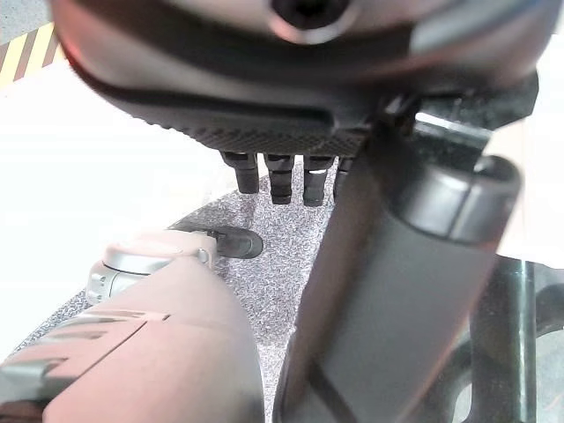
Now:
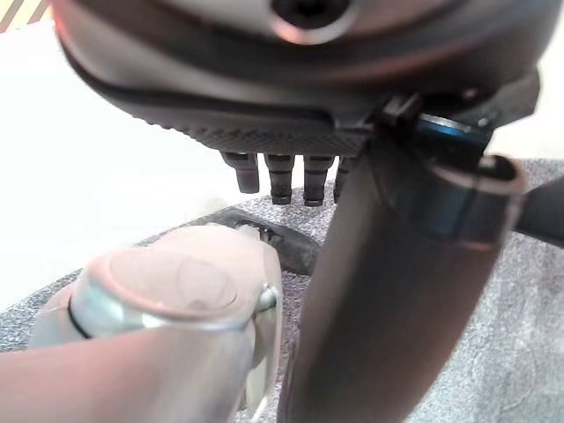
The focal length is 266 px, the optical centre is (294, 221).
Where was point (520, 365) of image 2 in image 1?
hidden
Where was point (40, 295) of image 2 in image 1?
[41, 330]
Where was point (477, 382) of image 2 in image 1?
hidden
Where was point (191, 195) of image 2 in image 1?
[145, 219]
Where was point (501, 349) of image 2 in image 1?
hidden
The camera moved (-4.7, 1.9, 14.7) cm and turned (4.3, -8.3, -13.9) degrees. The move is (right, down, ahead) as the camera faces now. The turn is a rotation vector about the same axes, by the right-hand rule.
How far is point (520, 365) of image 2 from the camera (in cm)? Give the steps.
Match in image 1: hidden, so can't triangulate
Depth ≈ 51.2 cm
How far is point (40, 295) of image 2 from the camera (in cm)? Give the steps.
Match in image 1: (41, 330)
Lens distortion: small
Corrected for the turn = (41, 330) rotated by (-4.3, 8.3, 13.9) degrees = (83, 285)
Parallax in x = 83 - 40 = 43 px
Pixels from centre = 83 - 294 = -211 px
Depth = (focal length · move right - pixels from centre · move ahead) / parallax = (266 · (-4.7) - (-211) · 14.7) / 43 = (-1250.2 - (-3101.7)) / 43 = 1851.5 / 43 = 43.1 cm
